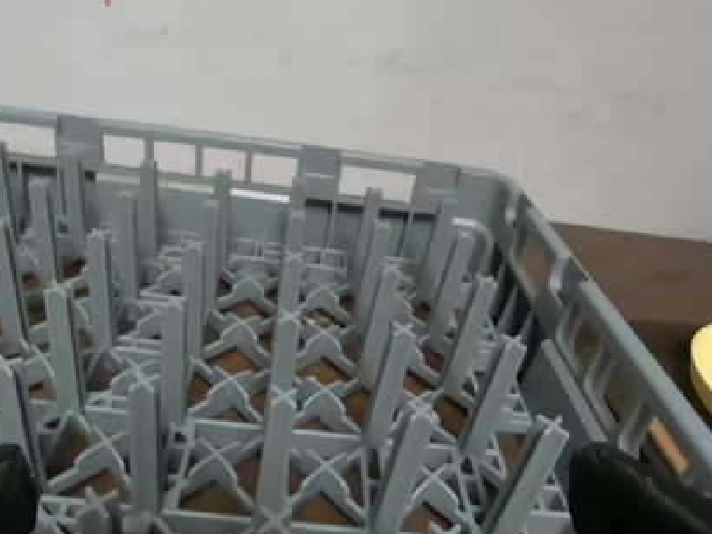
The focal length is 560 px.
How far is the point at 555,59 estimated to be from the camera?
572mm

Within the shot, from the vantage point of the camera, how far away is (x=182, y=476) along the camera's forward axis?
10.19 inches

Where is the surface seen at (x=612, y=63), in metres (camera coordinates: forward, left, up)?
(0.579, -0.249, 0.200)

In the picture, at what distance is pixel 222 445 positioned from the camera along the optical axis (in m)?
0.287

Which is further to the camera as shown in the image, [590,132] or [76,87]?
[590,132]

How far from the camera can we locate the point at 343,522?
26.2 cm

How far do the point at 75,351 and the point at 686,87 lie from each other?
0.616 m

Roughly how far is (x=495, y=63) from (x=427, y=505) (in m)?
0.440

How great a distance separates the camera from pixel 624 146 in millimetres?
621

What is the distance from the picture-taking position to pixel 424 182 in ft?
1.490

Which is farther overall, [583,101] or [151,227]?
[583,101]

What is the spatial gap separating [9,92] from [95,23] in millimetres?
119

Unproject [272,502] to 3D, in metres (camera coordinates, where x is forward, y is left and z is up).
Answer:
(0.224, 0.034, -0.096)

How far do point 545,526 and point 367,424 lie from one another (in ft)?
0.323

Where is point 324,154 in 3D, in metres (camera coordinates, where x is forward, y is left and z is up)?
(0.439, 0.026, 0.087)

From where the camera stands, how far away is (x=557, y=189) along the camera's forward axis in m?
0.639

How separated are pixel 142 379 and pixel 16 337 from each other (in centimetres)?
8.6

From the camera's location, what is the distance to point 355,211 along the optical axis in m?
0.465

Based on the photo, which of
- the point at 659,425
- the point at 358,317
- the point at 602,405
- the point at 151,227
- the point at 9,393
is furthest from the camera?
the point at 151,227

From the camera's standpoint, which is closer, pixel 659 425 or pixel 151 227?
pixel 659 425

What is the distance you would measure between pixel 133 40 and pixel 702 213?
63.7 centimetres

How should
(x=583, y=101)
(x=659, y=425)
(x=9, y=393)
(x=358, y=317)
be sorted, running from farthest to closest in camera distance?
(x=583, y=101) > (x=358, y=317) > (x=659, y=425) > (x=9, y=393)

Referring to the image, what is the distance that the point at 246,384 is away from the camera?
1.050 ft
